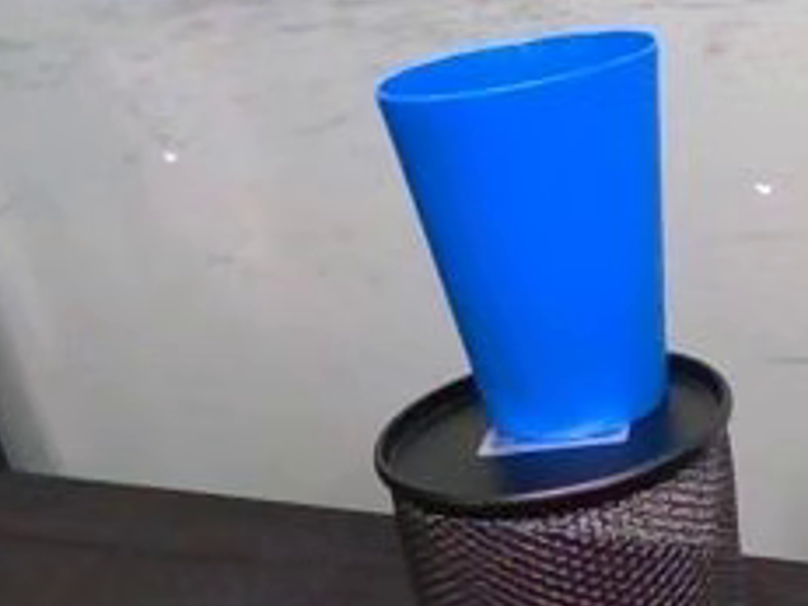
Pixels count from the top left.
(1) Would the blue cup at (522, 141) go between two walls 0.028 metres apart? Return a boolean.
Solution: false
